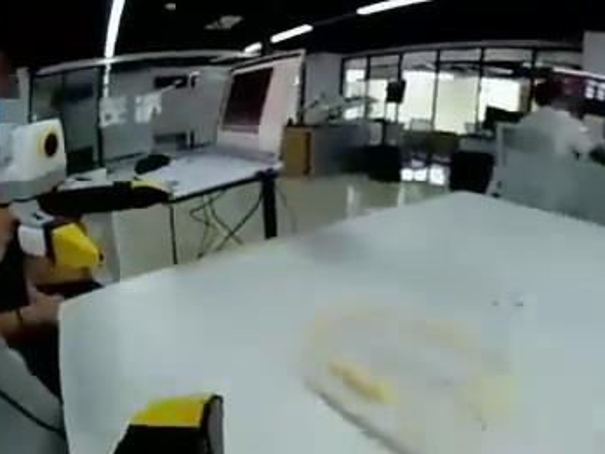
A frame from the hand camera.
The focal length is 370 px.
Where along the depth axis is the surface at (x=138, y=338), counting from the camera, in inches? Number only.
17.7
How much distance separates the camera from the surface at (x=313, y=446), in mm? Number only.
279
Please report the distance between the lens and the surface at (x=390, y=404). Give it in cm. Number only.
31.7
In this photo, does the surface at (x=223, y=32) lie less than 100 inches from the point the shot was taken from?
No.
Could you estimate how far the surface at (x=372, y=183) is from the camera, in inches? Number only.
196.9
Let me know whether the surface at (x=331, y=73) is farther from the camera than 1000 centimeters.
No.
